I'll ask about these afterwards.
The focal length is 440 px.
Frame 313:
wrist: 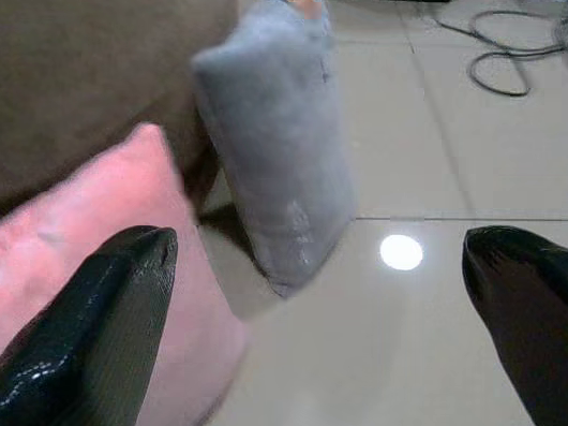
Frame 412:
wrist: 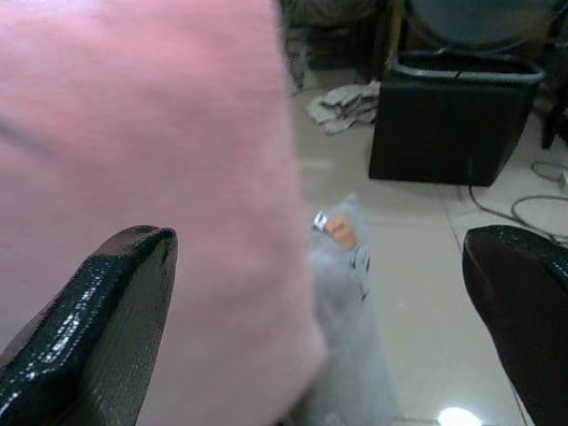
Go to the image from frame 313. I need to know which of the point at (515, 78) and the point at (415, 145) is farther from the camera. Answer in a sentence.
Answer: Between the point at (515, 78) and the point at (415, 145), the object deeper in the scene is the point at (515, 78).
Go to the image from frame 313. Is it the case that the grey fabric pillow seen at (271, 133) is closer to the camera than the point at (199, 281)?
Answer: no
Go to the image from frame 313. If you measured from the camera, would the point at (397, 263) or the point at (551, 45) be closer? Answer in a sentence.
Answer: Comparing how far the point at (397, 263) and the point at (551, 45) are from the camera, the nearer is the point at (397, 263).
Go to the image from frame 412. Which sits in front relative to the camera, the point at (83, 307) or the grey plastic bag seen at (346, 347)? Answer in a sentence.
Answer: For the point at (83, 307) versus the grey plastic bag seen at (346, 347), closer to the camera is the point at (83, 307).
